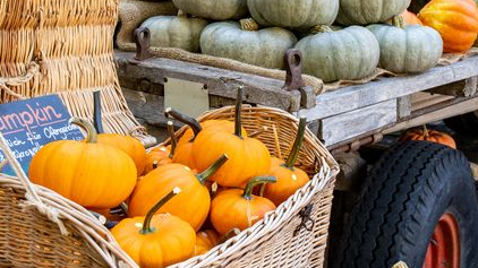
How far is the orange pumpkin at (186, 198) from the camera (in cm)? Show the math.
Endpoints: (128, 215), (228, 158)
Physical span ≈ 21.7 cm
Span in the image = √((228 − 128)² + (215 − 158)²) = 115 px
Focal length ≈ 870 px
Depth = focal length × physical span ÷ span in the image = 870 × 21.7 ÷ 115 = 164.2 cm
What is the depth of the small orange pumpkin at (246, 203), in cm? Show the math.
Endpoints: (210, 211), (275, 181)
Physical span ≈ 13.9 cm
Span in the image = √((275 − 210)² + (211 − 181)²) = 72 px
Depth = focal length × physical span ÷ span in the image = 870 × 13.9 ÷ 72 = 168.0 cm
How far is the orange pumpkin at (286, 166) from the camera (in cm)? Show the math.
Endpoints: (303, 118), (276, 205)
Physical span ≈ 19.7 cm
Span in the image = √((303 − 276)² + (205 − 118)²) = 91 px
Depth = focal length × physical span ÷ span in the image = 870 × 19.7 ÷ 91 = 188.3 cm
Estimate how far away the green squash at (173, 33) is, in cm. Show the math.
Endpoints: (138, 28), (200, 36)
Physical span ≈ 20.1 cm
Span in the image = √((200 − 138)² + (36 − 28)²) = 63 px
Depth = focal length × physical span ÷ span in the image = 870 × 20.1 ÷ 63 = 277.6 cm
